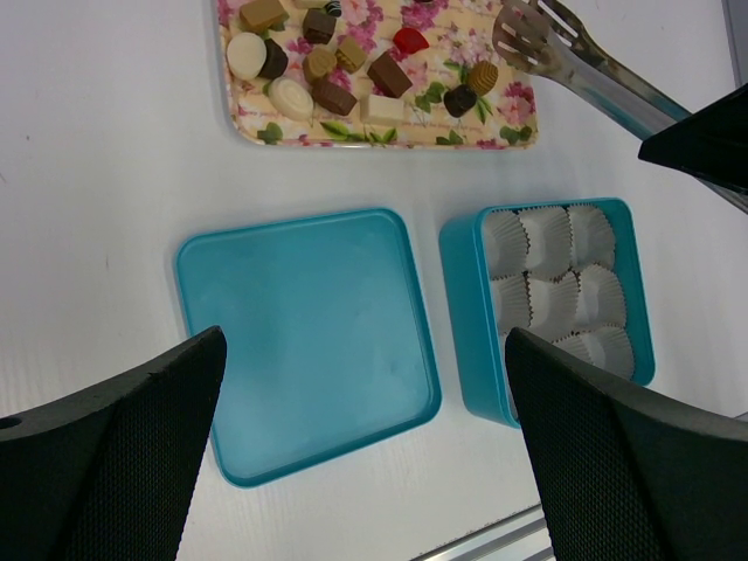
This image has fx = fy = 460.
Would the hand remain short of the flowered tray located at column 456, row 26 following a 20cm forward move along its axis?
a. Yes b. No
a
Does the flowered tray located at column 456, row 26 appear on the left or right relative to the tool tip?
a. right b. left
a
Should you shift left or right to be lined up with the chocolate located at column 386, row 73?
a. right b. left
a
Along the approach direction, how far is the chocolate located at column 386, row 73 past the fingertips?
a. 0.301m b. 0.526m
a
